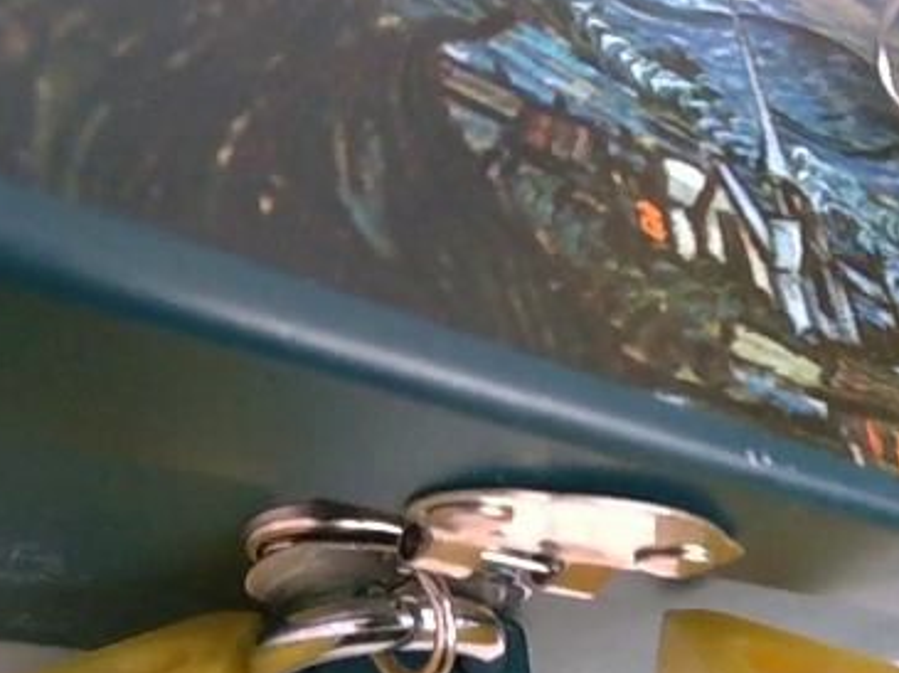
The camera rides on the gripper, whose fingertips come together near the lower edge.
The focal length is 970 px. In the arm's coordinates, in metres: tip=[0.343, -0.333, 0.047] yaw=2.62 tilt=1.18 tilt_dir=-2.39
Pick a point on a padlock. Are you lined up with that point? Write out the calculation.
Padlock: at (382, 634)
Spot straight below the gripper: (466, 662)
Offset right in the image ≈ -0.018 m
Offset up in the image ≈ -0.005 m (as if seen from straight overhead; perspective puts the point's pixel above the landing spot)
Image right, in the arm's axes = (cos(yaw), sin(yaw)) = (cos(2.62), sin(2.62)) = (-0.867, 0.498)
Image up, in the arm's axes = (-sin(yaw), cos(yaw)) = (-0.498, -0.867)
Move = offset right × image right + offset up × image up = -0.018 × (-0.867, 0.498) + (-0.005) × (-0.498, -0.867) = (0.018, -0.005) m
Target = tip + move = (0.343, -0.333) + (0.018, -0.005) = (0.361, -0.338) m
Distance to move = √(0.018² + (-0.005)²) = 0.019 m
Lined up (within 0.02 m)? 0.019 < 0.02, so yes
